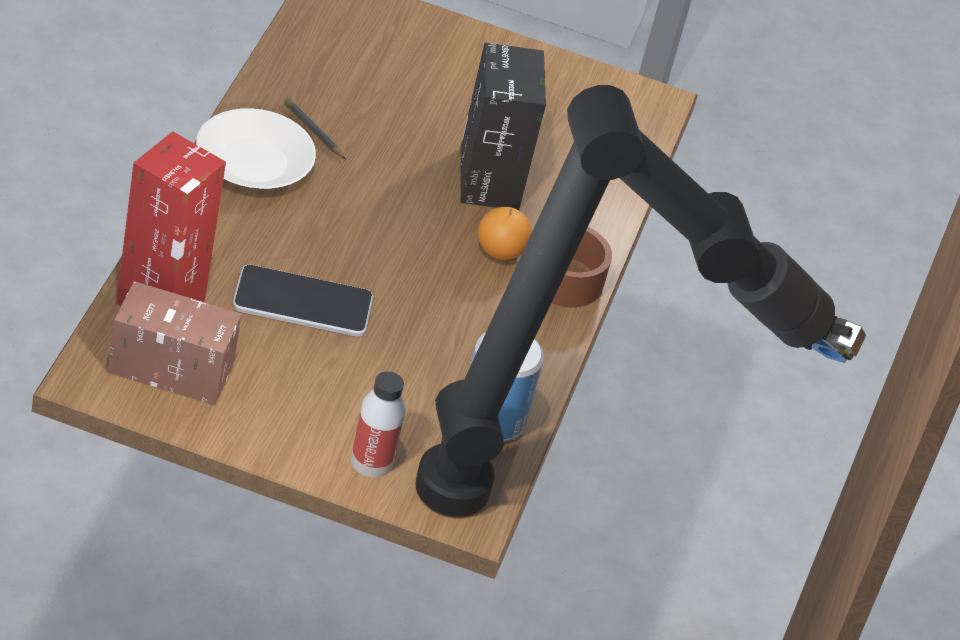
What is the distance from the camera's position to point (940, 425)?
8.521 feet

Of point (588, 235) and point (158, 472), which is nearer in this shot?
point (588, 235)

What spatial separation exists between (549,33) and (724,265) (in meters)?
2.432

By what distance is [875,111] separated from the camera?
16.793 ft

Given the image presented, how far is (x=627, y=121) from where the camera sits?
2614mm

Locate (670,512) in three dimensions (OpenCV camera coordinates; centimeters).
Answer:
(29.3, 29.6, 431.3)

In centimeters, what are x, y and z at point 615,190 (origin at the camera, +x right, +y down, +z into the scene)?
(16.2, -15.5, 336.6)

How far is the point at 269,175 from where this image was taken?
3.269 m

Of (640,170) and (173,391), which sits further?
(173,391)

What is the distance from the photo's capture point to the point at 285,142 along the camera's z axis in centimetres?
330.8

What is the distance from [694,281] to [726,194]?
195.7 cm

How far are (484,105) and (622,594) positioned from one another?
1196 millimetres

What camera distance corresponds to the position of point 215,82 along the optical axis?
4.847m

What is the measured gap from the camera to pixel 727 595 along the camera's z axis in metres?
4.212

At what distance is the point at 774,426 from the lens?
14.724ft

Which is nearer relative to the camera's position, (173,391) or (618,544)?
(173,391)

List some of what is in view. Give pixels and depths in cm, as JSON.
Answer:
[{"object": "phone", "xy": [303, 300], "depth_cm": 312.4}, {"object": "box", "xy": [172, 218], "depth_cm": 295.2}]

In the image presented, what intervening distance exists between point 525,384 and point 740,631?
1303mm
